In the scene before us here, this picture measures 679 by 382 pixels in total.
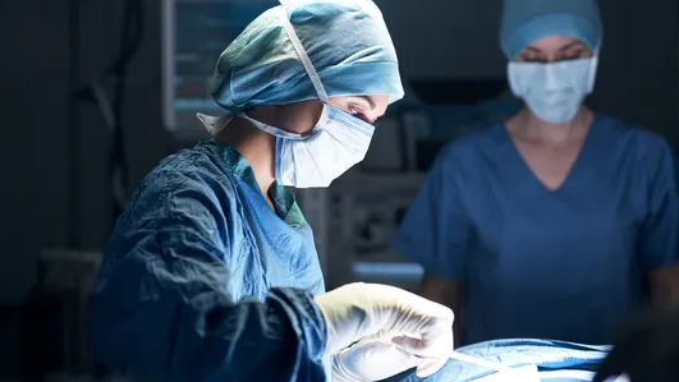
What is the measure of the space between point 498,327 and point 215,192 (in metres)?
0.95

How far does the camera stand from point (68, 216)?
3.65m

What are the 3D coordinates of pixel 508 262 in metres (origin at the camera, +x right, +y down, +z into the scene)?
(0.33, 0.14, 1.92)

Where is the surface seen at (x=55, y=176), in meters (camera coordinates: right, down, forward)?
(-1.07, -0.05, 3.63)

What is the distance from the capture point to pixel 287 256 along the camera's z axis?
4.28 feet

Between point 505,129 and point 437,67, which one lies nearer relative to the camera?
point 505,129

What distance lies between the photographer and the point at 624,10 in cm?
336

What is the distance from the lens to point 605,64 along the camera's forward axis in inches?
133

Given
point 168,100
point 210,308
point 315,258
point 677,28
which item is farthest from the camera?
point 677,28

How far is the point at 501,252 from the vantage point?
1924 mm

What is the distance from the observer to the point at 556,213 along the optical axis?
6.32 ft

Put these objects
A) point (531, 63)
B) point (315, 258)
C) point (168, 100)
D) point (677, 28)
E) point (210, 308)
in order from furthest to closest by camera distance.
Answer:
point (677, 28) > point (168, 100) > point (531, 63) > point (315, 258) > point (210, 308)

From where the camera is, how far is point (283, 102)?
1234mm

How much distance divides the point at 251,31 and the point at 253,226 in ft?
0.85

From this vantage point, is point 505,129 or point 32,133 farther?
point 32,133

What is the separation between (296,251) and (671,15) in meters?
2.44

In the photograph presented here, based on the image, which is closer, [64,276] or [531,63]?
[531,63]

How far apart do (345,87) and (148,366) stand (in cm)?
46

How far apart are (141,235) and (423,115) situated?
201 centimetres

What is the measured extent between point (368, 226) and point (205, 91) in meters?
0.60

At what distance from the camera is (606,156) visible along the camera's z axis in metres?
1.96

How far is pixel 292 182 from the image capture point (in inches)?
51.0

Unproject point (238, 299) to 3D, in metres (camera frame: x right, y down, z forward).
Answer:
(-0.12, 0.13, 1.12)
